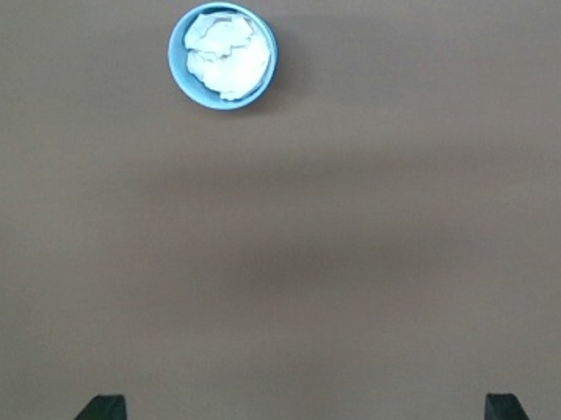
1. What distance separates the point at (x=97, y=268) from the camera? (in cm) A rough figure will do. Digits only.
63
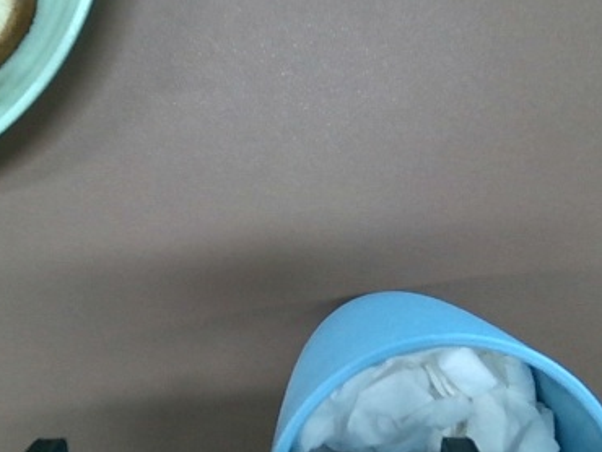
2. What distance separates the point at (x=59, y=56) from the camera? (in cm) A rough figure will do. Digits only.
20
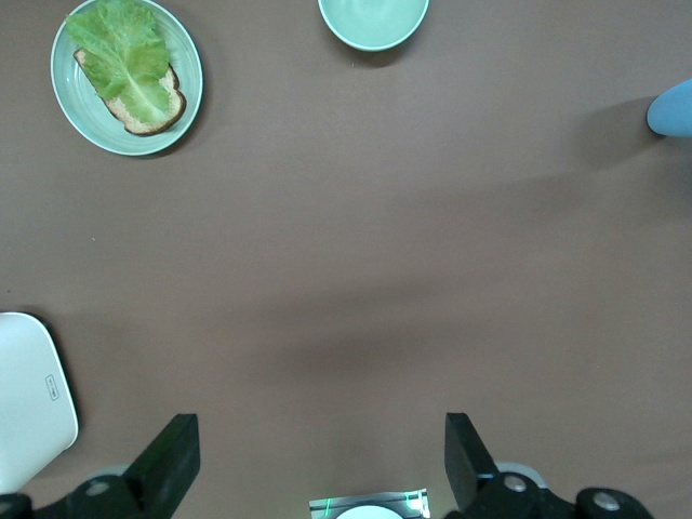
3. What distance separates the point at (x=47, y=162) from the camera? (in cm) A rough figure will do. Digits only.
59
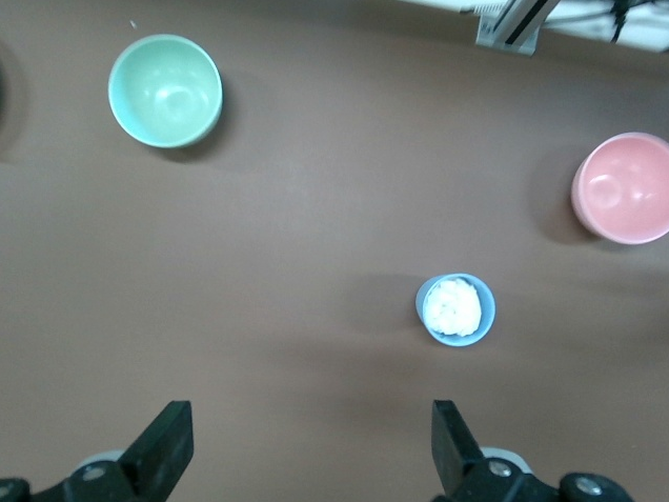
4. What distance separates the point at (x=506, y=328) from the camera? (in cm) A rough figure will do. Digits only.
54
